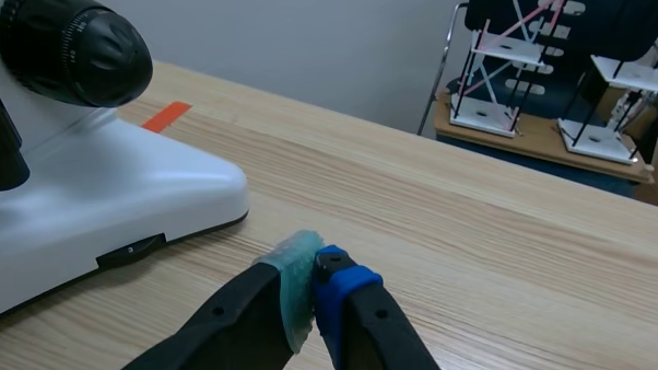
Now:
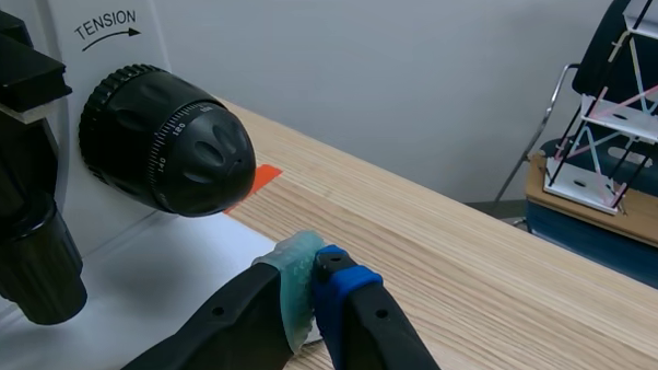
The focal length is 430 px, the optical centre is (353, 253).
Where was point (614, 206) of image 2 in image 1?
[512, 129]
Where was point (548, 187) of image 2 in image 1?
[453, 120]
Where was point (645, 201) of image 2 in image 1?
[539, 124]
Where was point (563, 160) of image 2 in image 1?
[462, 93]
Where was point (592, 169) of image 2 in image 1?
[489, 99]
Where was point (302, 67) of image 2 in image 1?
[208, 31]
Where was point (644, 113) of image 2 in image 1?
[527, 42]
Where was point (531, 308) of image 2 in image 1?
[411, 184]
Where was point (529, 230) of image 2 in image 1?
hidden
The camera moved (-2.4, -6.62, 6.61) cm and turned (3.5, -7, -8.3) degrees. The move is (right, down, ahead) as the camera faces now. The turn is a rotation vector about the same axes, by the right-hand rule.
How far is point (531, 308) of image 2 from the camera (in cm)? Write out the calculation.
In image 1: (411, 184)
Lens distortion: small
Without the rotation = (411, 184) rotated by (-3.5, 7, 8.3) degrees = (473, 222)
Disparity in y = 222 - 308 = -86 px
Pixels from centre = 222 - 253 = -31 px
Depth = (focal length × move down - pixels from centre × move ahead) / disparity = (430 × (-6.62) - (-31) × 6.61) / (-86) = (-2846.6 - (-204.91)) / (-86) = -2641.69 / (-86) = 30.7 cm
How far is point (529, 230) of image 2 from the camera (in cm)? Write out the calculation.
In image 1: hidden, so can't triangulate
Depth ≈ 86.4 cm
